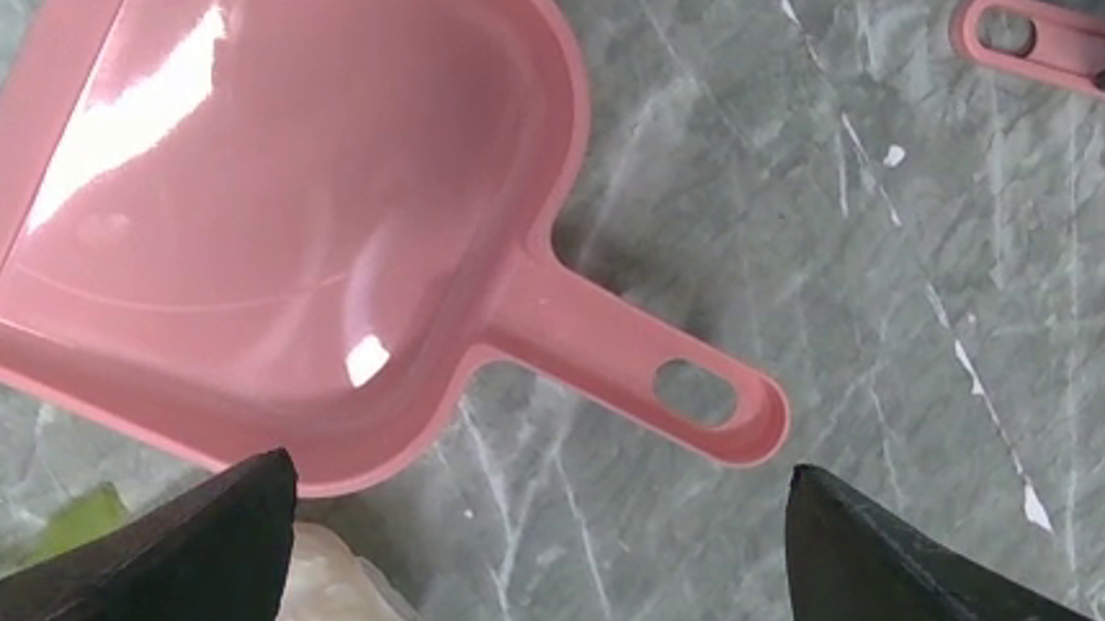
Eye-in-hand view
A curtain drawn across the picture starting from the left side would cover which first, the dustpan located at x=264, y=189 or the thin pink handle located at x=562, y=325?
[A] the thin pink handle
[B] the dustpan
=> [B]
If you cut out the thin pink handle located at x=562, y=325 and the dustpan located at x=264, y=189 and pasted them in a row keeping their left-to-right order, which would be leftmost, the thin pink handle located at x=562, y=325 or the dustpan located at x=264, y=189?
[A] the thin pink handle
[B] the dustpan
=> [B]
